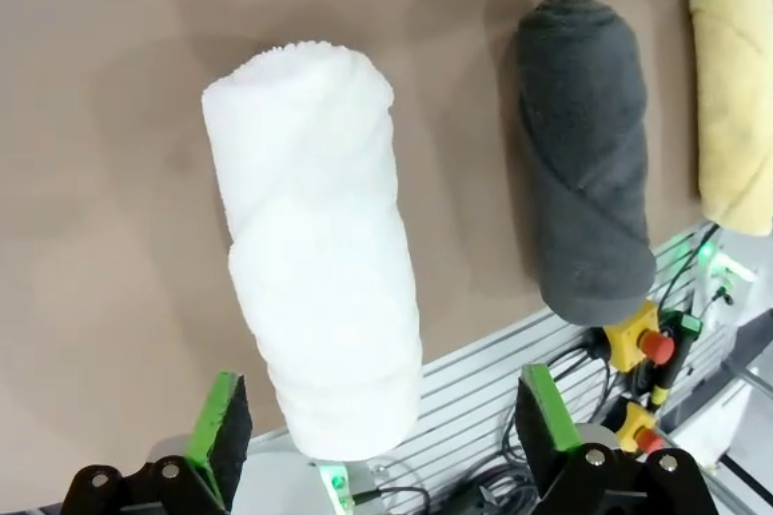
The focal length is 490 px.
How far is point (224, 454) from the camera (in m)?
0.11
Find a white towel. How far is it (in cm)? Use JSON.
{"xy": [317, 240], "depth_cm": 19.2}
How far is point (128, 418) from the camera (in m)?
0.27
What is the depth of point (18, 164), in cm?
20.1
